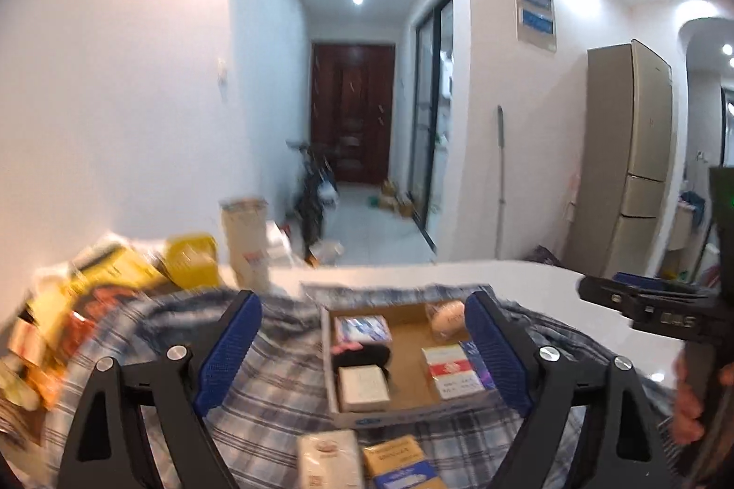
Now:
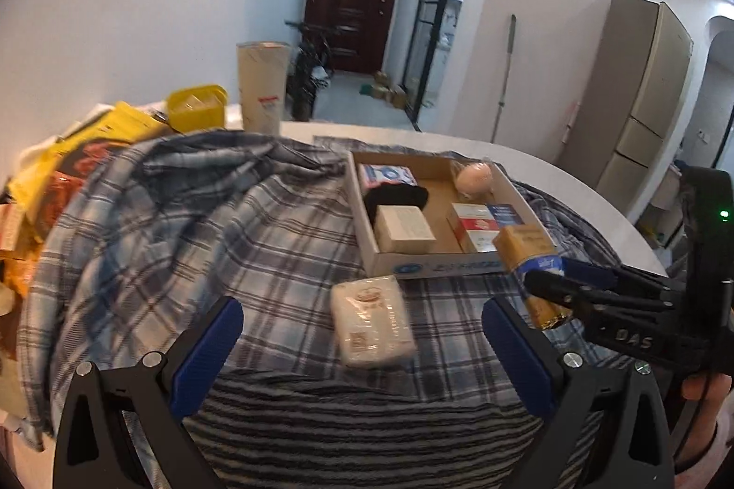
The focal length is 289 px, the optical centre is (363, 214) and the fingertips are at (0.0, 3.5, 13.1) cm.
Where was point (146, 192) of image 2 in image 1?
[148, 345]
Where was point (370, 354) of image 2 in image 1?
out of view
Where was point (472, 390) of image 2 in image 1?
out of view
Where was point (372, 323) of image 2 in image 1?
[327, 469]
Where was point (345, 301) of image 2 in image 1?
[307, 450]
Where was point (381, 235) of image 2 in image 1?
[341, 396]
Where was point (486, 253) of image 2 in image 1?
[449, 400]
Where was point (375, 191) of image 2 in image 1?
[337, 357]
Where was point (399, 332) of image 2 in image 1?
[349, 477]
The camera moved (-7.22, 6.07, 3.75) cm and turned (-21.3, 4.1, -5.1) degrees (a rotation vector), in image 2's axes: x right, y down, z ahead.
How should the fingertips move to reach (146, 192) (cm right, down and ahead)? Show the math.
In image 1: (148, 345)
Lens distortion: too large to triangulate
Estimated depth ≈ 23.2 cm
Right of the camera ≈ -22.1 cm
Down from the camera ≈ -2.3 cm
From the fingertips = (right, down, depth) - fingertips = (-22.1, -2.3, 23.2) - (0.0, 3.5, 13.1) = (-22.1, -5.8, 10.1) cm
If I closed now, would that point be between the fingertips? no
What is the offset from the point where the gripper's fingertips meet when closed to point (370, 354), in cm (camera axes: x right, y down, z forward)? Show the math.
In image 1: out of view, so can't triangulate
Estimated depth ≈ 19.4 cm
Right of the camera ≈ 0.5 cm
Down from the camera ≈ 10.3 cm
From the fingertips = (right, down, depth) - fingertips = (0.5, 10.3, 19.4) - (0.0, 3.5, 13.1) = (0.5, 6.8, 6.3) cm
If I closed now, would that point be between the fingertips? no
